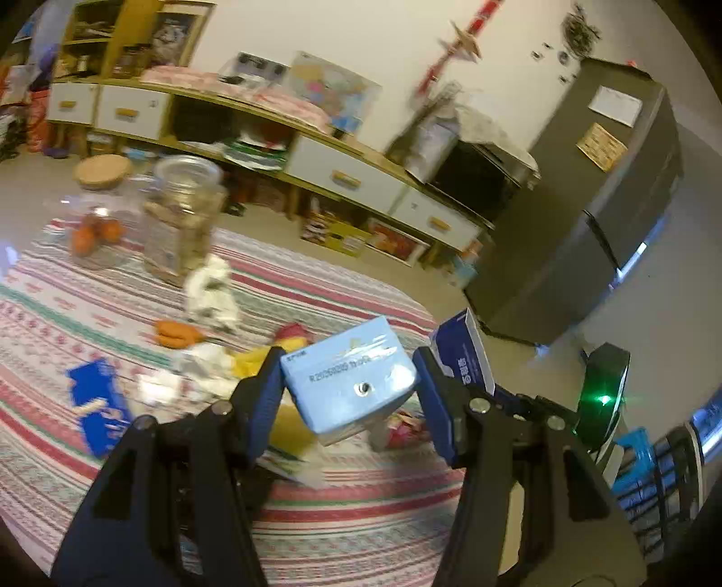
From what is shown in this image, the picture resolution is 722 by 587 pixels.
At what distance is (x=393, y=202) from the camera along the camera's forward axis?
1.134 m

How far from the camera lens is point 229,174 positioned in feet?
3.196

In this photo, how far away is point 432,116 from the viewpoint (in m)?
1.079

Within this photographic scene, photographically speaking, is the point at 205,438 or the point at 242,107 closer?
the point at 205,438

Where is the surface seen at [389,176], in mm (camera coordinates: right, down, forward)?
(164, -430, 1050)

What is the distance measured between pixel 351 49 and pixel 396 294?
3.563 ft

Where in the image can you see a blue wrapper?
(97, 402)

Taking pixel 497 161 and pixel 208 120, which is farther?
pixel 497 161

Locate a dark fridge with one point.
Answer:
[600,202]

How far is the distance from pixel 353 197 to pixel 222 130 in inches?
23.97

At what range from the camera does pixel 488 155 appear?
971 mm

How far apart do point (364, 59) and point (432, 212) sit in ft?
2.544

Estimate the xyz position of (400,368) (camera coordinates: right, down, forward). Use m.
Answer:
(0.021, 0.035, 0.108)

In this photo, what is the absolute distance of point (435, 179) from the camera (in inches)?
40.61

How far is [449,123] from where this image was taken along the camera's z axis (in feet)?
3.159

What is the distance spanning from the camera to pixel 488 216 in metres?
1.168

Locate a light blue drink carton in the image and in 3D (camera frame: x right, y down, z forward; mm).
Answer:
(347, 383), at (0, 39, 102)

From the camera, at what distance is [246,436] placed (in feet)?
0.223

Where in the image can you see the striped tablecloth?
(338, 510)

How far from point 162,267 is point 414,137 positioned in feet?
4.005

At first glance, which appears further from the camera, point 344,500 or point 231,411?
point 344,500
